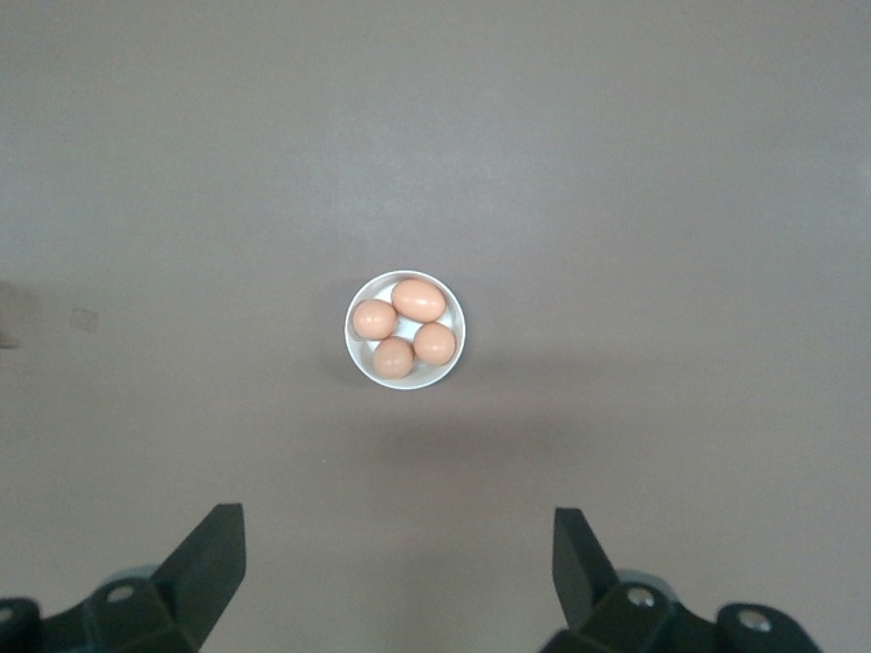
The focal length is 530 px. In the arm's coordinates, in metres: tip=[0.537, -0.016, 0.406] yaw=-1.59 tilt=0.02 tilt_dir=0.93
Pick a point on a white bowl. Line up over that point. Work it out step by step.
White bowl: pixel (425, 374)
Where the gripper would land: (430, 351)
Error right in the picture ≈ -0.006 m
Error up in the picture ≈ -0.026 m
Picture right, in the arm's axes = (cos(yaw), sin(yaw)) = (cos(-1.59), sin(-1.59)) = (-0.019, -1.000)
Picture up, in the arm's axes = (-sin(yaw), cos(yaw)) = (1.000, -0.019)
Move = error right × picture right + error up × picture up = -0.006 × (-0.019, -1.000) + (-0.026) × (1.000, -0.019) = (-0.026, 0.006) m
Goal = tip + move = (0.537, -0.016) + (-0.026, 0.006) = (0.511, -0.010) m
Distance to move = √((-0.026)² + 0.006²) = 0.027 m
Lined up already (within 0.02 m)? 0.027 ≥ 0.02, so no
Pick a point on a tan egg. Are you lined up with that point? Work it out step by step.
Tan egg: pixel (433, 340)
Where the gripper would land: (430, 351)
Error right in the picture ≈ 0.002 m
Error up in the picture ≈ 0.010 m
Picture right, in the arm's axes = (cos(yaw), sin(yaw)) = (cos(-1.59), sin(-1.59)) = (-0.019, -1.000)
Picture up, in the arm's axes = (-sin(yaw), cos(yaw)) = (1.000, -0.019)
Move = error right × picture right + error up × picture up = 0.002 × (-0.019, -1.000) + 0.010 × (1.000, -0.019) = (0.010, -0.002) m
Goal = tip + move = (0.537, -0.016) + (0.010, -0.002) = (0.547, -0.018) m
Distance to move = √(0.010² + (-0.002)²) = 0.010 m
Lined up (within 0.02 m)? 0.010 < 0.02, so yes
